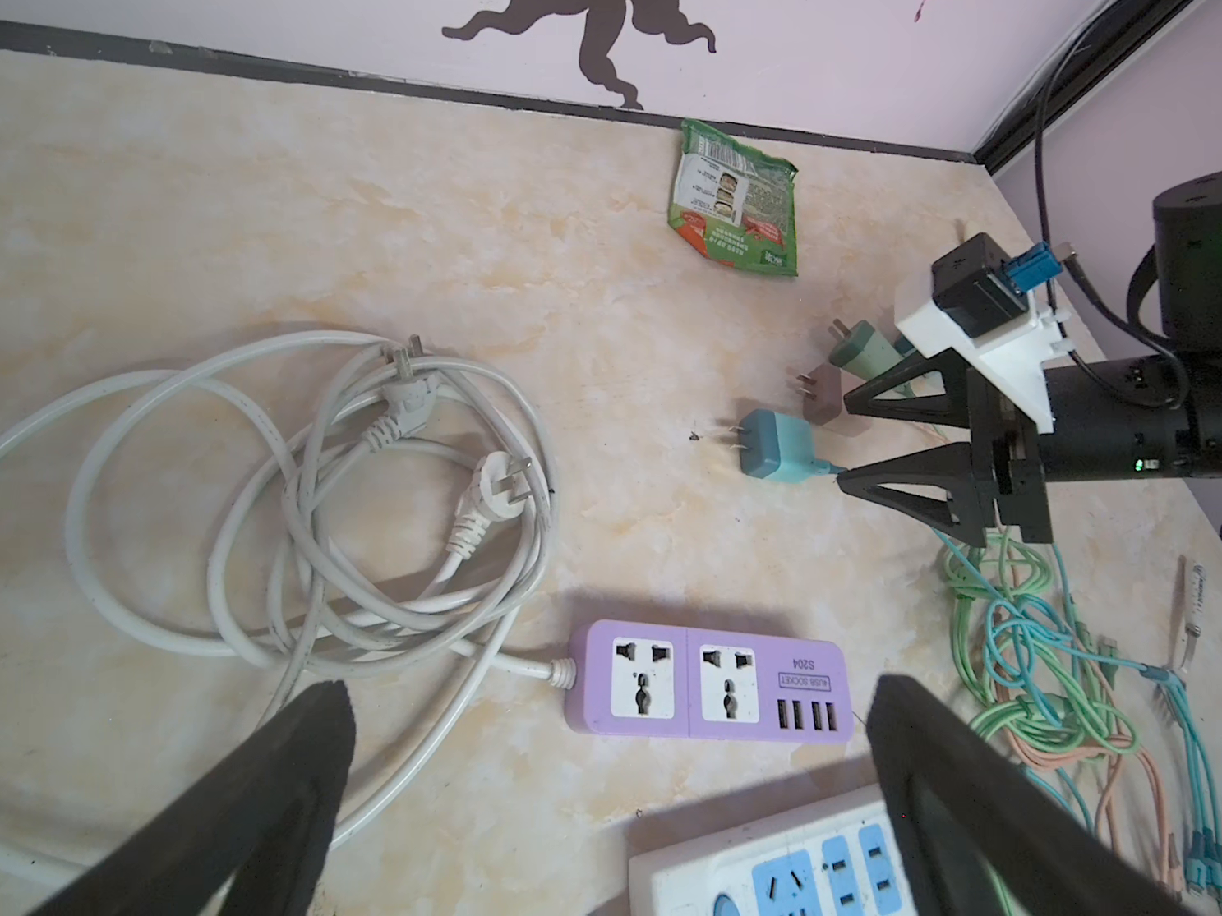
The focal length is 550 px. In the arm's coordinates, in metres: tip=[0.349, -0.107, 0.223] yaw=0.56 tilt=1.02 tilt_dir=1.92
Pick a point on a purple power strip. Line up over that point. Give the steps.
Purple power strip: pixel (666, 681)
Spot straight below the gripper: (465, 729)
Offset right in the image ≈ 0.095 m
Offset up in the image ≈ 0.018 m
Image right, in the arm's axes = (cos(yaw), sin(yaw)) = (cos(0.56), sin(0.56)) = (0.847, 0.531)
Image up, in the arm's axes = (-sin(yaw), cos(yaw)) = (-0.531, 0.847)
Move = offset right * image right + offset up * image up = 0.095 * (0.847, 0.531) + 0.018 * (-0.531, 0.847) = (0.071, 0.066) m
New position = tip + move = (0.349, -0.107) + (0.071, 0.066) = (0.420, -0.041) m
Distance to move = sqrt(0.071^2 + 0.066^2) = 0.097 m
Lined up to begin with (within 0.02 m)? 0.097 >= 0.02, so no
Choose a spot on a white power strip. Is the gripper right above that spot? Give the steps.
White power strip: pixel (814, 859)
Spot straight below the gripper: (465, 729)
Offset right in the image ≈ 0.172 m
Offset up in the image ≈ -0.055 m
Image right, in the arm's axes = (cos(yaw), sin(yaw)) = (cos(0.56), sin(0.56)) = (0.847, 0.531)
Image up, in the arm's axes = (-sin(yaw), cos(yaw)) = (-0.531, 0.847)
Move = offset right * image right + offset up * image up = 0.172 * (0.847, 0.531) + (-0.055) * (-0.531, 0.847) = (0.175, 0.045) m
New position = tip + move = (0.349, -0.107) + (0.175, 0.045) = (0.524, -0.062) m
Distance to move = sqrt(0.175^2 + 0.045^2) = 0.181 m
Lined up (within 0.02 m)? 0.181 >= 0.02, so no
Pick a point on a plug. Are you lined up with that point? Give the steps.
Plug: pixel (776, 438)
Spot straight below the gripper: (465, 729)
Offset right in the image ≈ 0.187 m
Offset up in the image ≈ 0.160 m
Image right, in the arm's axes = (cos(yaw), sin(yaw)) = (cos(0.56), sin(0.56)) = (0.847, 0.531)
Image up, in the arm's axes = (-sin(yaw), cos(yaw)) = (-0.531, 0.847)
Move = offset right * image right + offset up * image up = 0.187 * (0.847, 0.531) + 0.160 * (-0.531, 0.847) = (0.073, 0.235) m
New position = tip + move = (0.349, -0.107) + (0.073, 0.235) = (0.422, 0.128) m
Distance to move = sqrt(0.073^2 + 0.235^2) = 0.246 m
Lined up (within 0.02 m)? 0.246 >= 0.02, so no
